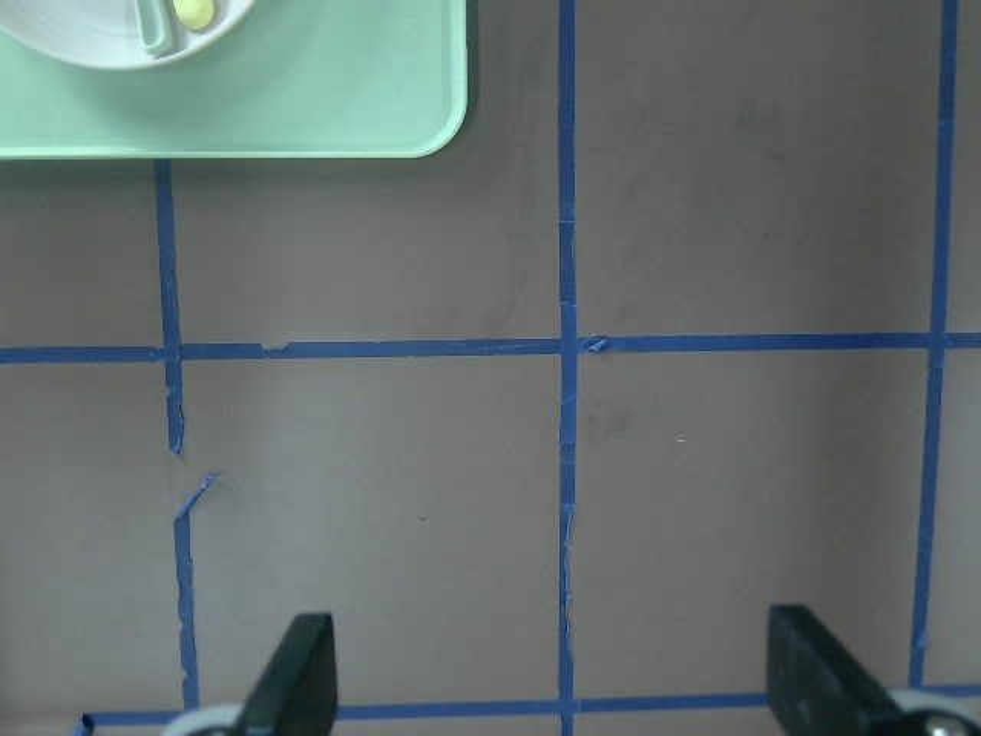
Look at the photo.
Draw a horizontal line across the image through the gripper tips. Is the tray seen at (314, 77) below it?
no
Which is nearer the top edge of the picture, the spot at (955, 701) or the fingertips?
the fingertips
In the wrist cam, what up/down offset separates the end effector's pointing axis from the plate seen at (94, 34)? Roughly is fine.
up 9 in
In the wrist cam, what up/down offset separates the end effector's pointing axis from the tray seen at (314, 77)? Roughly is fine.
up 8 in
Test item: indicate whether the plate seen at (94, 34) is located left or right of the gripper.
left
